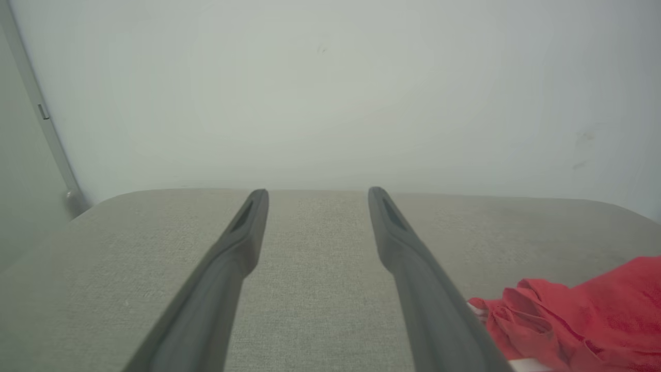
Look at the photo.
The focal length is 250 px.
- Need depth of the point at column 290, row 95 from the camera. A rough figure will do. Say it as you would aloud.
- five hundred ninety-three millimetres
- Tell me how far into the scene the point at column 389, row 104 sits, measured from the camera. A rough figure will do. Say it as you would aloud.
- six hundred ten millimetres
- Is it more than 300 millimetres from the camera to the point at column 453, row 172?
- yes
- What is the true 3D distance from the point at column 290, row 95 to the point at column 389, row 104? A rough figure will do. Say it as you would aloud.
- two hundred thirty-eight millimetres
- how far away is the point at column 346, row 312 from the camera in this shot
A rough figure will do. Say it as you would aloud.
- two hundred fifty-one millimetres
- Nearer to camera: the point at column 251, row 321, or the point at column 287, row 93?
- the point at column 251, row 321
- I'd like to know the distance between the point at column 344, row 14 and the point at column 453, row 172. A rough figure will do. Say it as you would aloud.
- four hundred eighty-five millimetres
